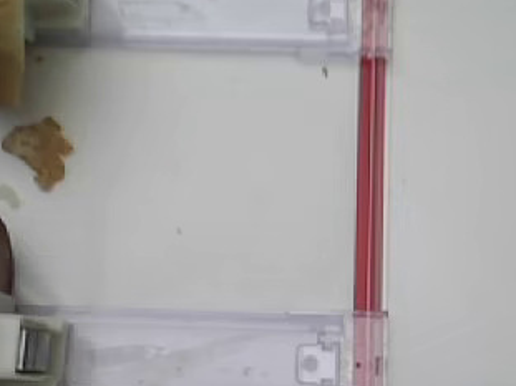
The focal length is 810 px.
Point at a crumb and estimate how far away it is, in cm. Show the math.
Position in the image: (38, 149)
Edge pixels: (20, 126), (65, 171)
Span in pixels = √((65 - 20)² + (171 - 126)²) = 64 px
Real span ≈ 2.4 cm
Depth = focal length × real span / span in pixels = 810 × 2.4 / 64 = 30.4 cm
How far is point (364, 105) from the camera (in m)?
0.30
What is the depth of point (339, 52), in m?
0.31
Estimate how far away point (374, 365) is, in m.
0.28
